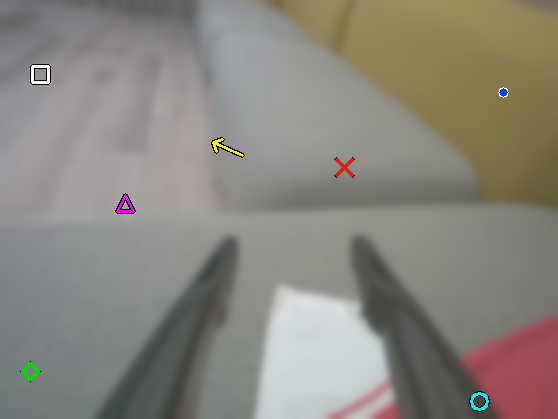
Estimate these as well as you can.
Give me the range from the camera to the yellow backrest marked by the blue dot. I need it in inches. 25.7
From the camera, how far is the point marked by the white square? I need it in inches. 56.3
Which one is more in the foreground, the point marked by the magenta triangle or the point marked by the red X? point marked by the red X
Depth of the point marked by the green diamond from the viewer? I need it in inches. 7.7
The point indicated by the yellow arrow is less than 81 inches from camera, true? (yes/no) Yes.
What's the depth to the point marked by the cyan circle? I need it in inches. 1.9
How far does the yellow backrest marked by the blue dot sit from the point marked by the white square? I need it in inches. 75.9
